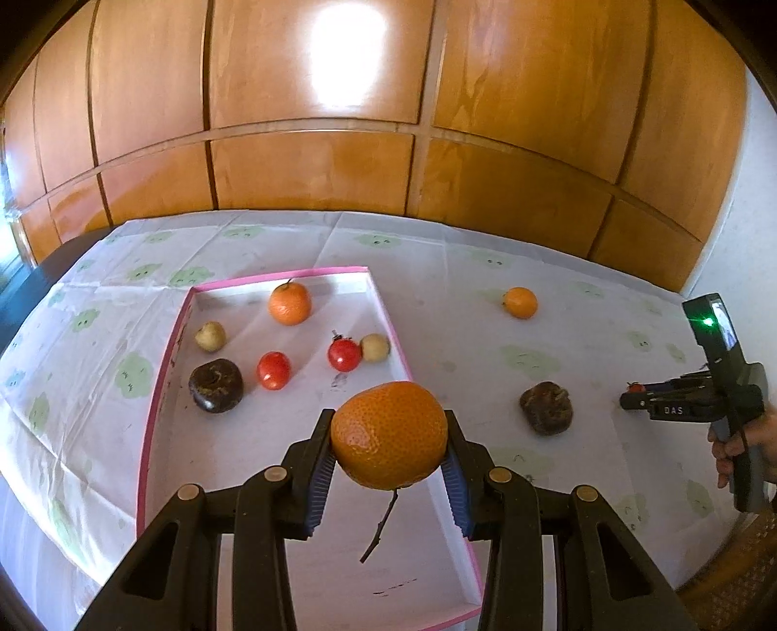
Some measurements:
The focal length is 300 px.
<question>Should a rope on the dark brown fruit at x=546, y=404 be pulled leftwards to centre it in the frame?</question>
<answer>yes</answer>
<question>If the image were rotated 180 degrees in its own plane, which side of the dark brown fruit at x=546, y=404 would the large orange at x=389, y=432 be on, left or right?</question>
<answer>right</answer>
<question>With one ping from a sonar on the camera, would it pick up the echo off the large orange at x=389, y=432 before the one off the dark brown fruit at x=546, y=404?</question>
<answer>yes</answer>
